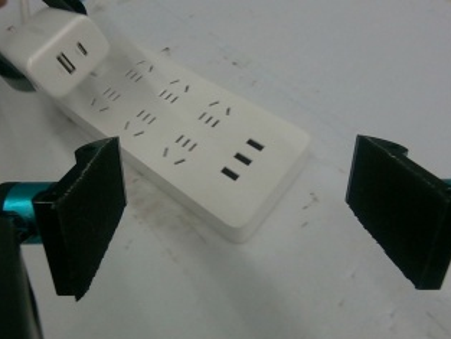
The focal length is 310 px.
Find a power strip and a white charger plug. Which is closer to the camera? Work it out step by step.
Power strip: pixel (215, 149), depth: about 21.6 cm
White charger plug: pixel (55, 48), depth: about 18.4 cm
Compare the depths: 18.4 < 21.6
Closer to the camera: white charger plug
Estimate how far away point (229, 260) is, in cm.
20.6
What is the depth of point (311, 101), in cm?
26.3
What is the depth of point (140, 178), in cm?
24.4
